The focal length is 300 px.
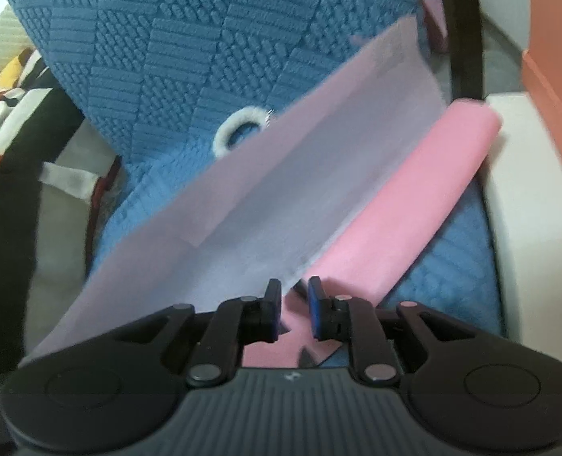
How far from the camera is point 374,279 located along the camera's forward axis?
0.14 meters

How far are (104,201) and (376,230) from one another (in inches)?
12.64

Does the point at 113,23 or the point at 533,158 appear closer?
the point at 533,158

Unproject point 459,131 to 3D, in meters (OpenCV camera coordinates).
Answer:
(0.116, -0.062, 0.159)

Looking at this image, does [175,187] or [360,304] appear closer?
[360,304]

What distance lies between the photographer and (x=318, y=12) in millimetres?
181

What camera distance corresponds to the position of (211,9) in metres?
0.19

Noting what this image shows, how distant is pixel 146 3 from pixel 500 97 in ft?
1.07

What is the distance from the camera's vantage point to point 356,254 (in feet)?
0.46

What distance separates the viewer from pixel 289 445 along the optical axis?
0.04m

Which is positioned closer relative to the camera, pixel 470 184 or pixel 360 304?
pixel 360 304

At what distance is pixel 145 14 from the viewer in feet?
0.62

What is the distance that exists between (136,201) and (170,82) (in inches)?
5.43

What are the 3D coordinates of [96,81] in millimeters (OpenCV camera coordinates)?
(-203, -154, 243)

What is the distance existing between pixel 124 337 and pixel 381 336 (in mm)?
67

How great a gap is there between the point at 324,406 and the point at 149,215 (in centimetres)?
28.7

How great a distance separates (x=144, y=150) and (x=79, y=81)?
12.3cm

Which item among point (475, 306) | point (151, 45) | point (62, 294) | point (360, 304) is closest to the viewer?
point (360, 304)

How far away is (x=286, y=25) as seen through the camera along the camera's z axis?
19.6 cm

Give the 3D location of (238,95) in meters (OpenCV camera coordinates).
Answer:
(-0.042, -0.129, 0.265)

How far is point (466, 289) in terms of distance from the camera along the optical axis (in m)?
0.14

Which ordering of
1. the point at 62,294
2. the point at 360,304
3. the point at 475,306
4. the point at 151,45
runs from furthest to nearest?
1. the point at 62,294
2. the point at 151,45
3. the point at 475,306
4. the point at 360,304

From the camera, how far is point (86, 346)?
5.8cm
